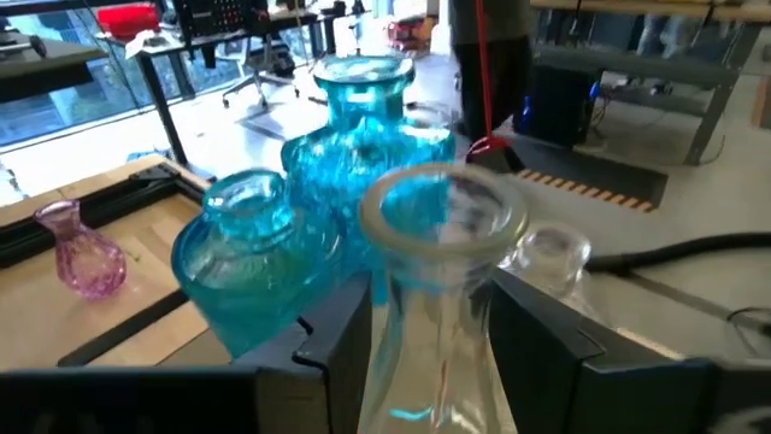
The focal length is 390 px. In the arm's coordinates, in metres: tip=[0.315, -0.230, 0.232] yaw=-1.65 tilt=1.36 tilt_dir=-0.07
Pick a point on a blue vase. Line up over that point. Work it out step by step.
Blue vase: at (258, 251)
Going straight down, the gripper lands at: (431, 283)
Offset right in the picture ≈ -0.061 m
Offset up in the picture ≈ 0.031 m
Picture right, in the arm's axes = (cos(yaw), sin(yaw)) = (cos(-1.65), sin(-1.65)) = (-0.079, -0.997)
Picture up, in the arm's axes = (-sin(yaw), cos(yaw)) = (0.997, -0.079)
Move = offset right × picture right + offset up × picture up = -0.061 × (-0.079, -0.997) + 0.031 × (0.997, -0.079) = (0.036, 0.058) m
New position = tip + move = (0.315, -0.230) + (0.036, 0.058) = (0.351, -0.172) m
Distance to move = √(0.036² + 0.058²) = 0.068 m
Lined up before moving (within 0.02 m)? 0.068 ≥ 0.02, so no
